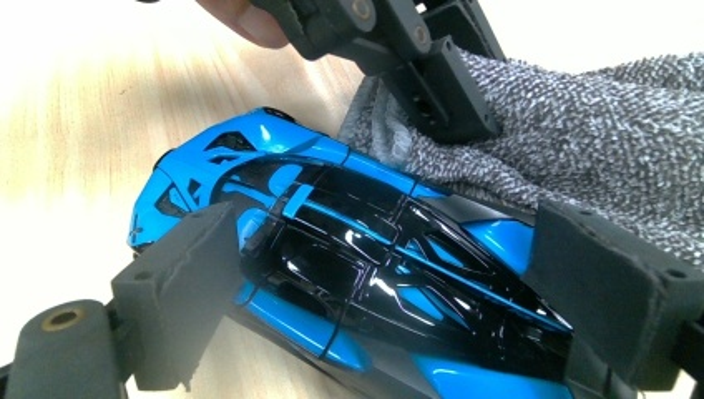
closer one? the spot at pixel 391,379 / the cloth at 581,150 spot at pixel 391,379
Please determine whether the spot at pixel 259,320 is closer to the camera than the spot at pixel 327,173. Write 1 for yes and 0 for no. 1
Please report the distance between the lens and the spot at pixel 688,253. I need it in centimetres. 11
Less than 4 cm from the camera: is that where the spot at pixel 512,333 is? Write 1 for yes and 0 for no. 0
